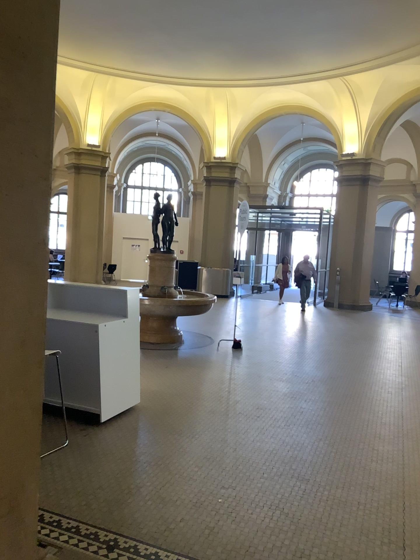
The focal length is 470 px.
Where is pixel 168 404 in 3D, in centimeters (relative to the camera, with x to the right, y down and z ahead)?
(-40, 130, 464)

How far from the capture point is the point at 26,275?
1.58 m

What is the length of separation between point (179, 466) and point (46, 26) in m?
2.87

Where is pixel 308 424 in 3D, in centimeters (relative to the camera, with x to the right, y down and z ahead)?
(92, 140, 435)

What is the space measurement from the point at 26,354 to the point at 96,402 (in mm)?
2691

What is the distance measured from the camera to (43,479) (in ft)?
10.1

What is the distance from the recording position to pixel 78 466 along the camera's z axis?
3297 mm

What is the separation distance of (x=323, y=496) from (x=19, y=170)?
2.76 meters

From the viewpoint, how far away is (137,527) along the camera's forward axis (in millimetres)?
2635

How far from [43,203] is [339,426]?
3.67 meters

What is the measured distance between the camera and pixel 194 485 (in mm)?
3109

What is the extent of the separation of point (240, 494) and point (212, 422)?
1223mm

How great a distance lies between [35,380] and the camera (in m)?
1.64

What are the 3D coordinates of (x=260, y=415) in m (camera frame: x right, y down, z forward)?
(0.49, 1.36, 4.48)

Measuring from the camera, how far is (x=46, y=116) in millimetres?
1591

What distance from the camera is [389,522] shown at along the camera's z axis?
9.31 feet

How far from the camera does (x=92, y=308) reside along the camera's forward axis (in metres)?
4.75

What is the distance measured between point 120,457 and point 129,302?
1.70 m
